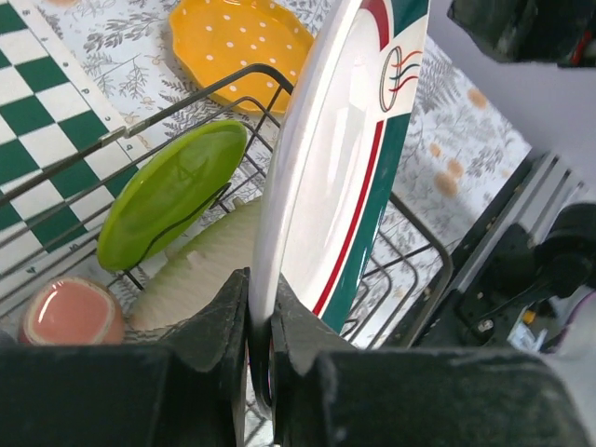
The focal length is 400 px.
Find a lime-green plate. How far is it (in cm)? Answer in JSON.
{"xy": [170, 190], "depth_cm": 28.1}
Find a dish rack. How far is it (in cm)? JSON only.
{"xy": [55, 263], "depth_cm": 33.2}
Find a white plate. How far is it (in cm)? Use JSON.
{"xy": [337, 151], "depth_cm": 20.1}
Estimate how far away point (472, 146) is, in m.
0.61
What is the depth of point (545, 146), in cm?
68.4
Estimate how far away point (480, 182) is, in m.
0.58
